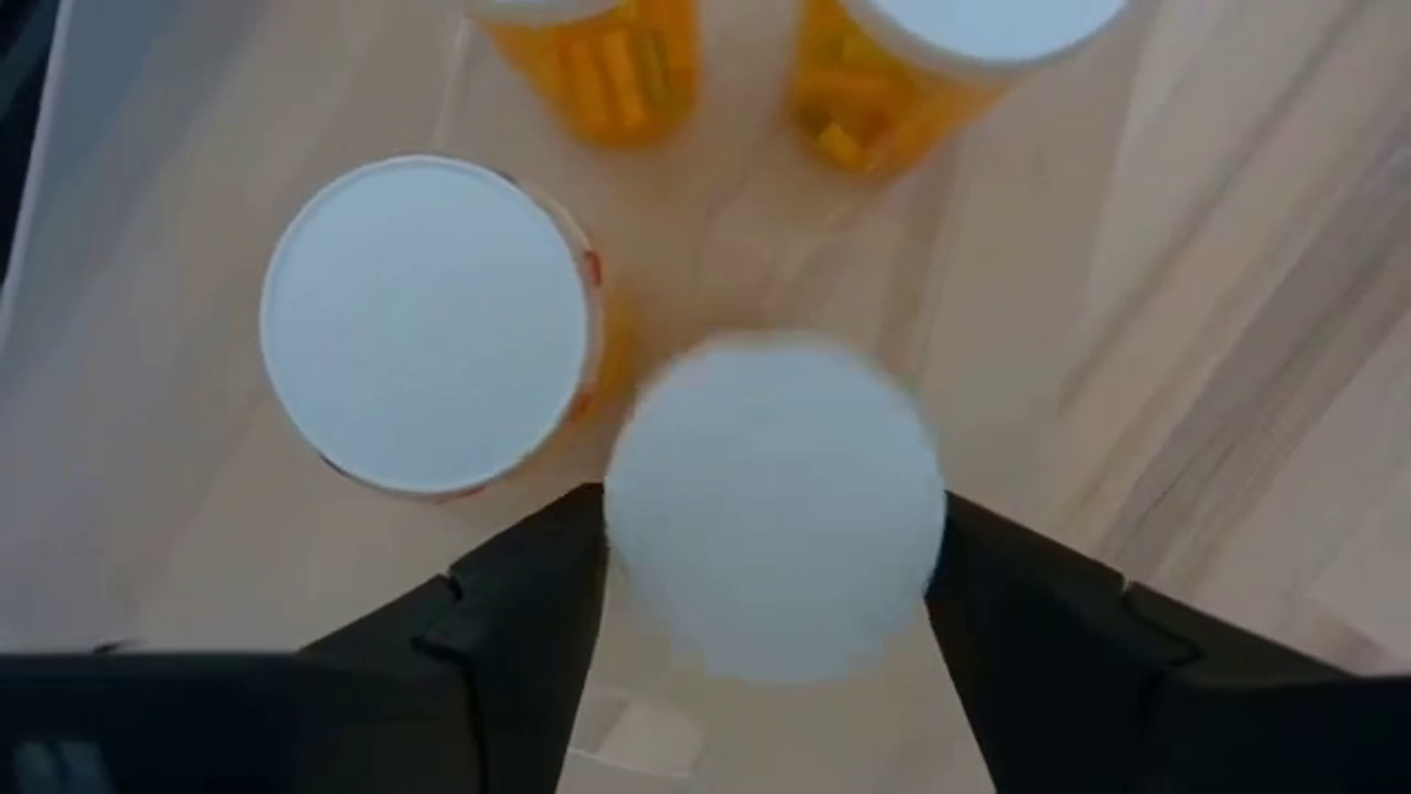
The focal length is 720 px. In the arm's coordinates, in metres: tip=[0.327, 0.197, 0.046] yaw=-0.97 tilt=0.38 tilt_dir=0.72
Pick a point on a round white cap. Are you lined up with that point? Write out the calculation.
Round white cap: at (770, 530)
Spot straight below the gripper: (777, 528)
Gap right in the picture: about -0.001 m
Gap up in the picture: about 0.002 m
Picture right, in the arm's axes = (cos(yaw), sin(yaw)) = (cos(-0.97), sin(-0.97)) = (0.565, -0.825)
Picture up, in the arm's axes = (-sin(yaw), cos(yaw)) = (0.825, 0.565)
Move = gap right * picture right + gap up * picture up = -0.001 * (0.565, -0.825) + 0.002 * (0.825, 0.565) = (0.001, 0.002) m
Target = tip + move = (0.327, 0.197) + (0.001, 0.002) = (0.328, 0.199) m
Length of the move = sqrt(0.001^2 + 0.002^2) = 0.002 m
Lined up (within 0.02 m)? 0.002 < 0.02, so yes
